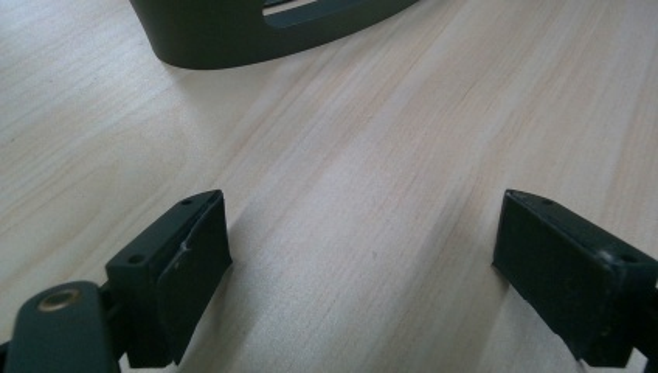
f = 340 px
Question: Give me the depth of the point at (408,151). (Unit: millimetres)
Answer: Roughly 139 mm.

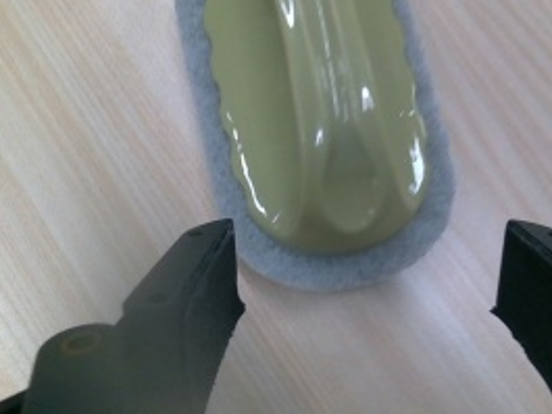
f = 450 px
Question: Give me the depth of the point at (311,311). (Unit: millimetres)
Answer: Roughly 164 mm.

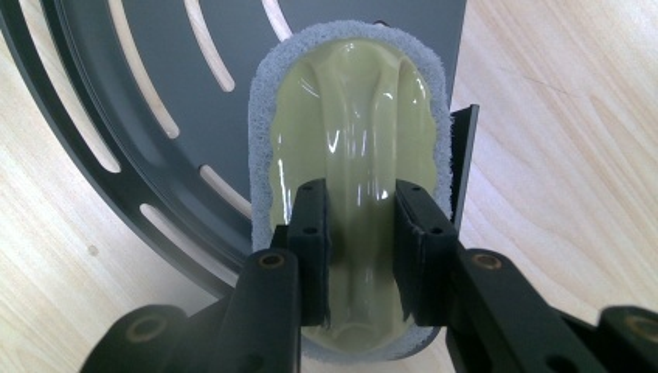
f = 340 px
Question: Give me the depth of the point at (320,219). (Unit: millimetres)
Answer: Roughly 81 mm.

